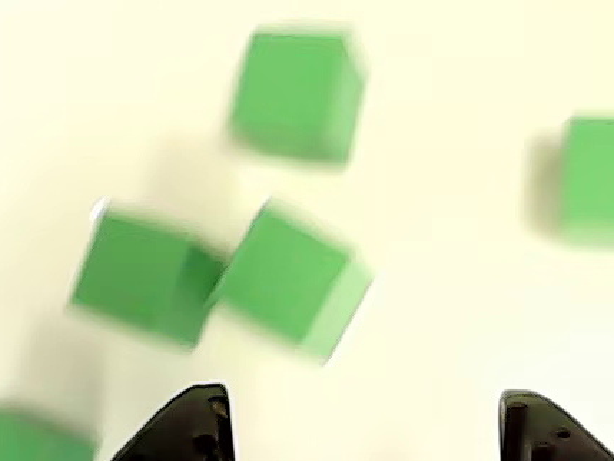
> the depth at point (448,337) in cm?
About 17.1 centimeters
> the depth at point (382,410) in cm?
About 17.0 centimeters
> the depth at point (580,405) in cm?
About 15.9 centimeters
